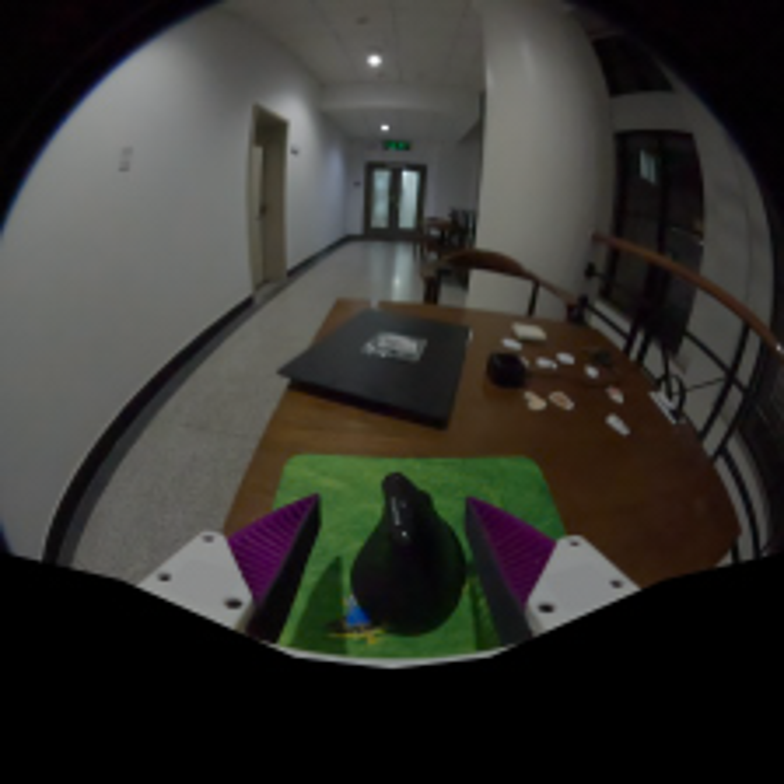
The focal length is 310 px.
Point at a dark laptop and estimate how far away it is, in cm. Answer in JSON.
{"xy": [390, 362], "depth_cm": 42.8}
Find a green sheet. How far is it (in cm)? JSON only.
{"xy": [348, 488], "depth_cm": 26.2}
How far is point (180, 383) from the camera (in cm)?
160.0
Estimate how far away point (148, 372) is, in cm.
135.9
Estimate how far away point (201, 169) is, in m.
1.29
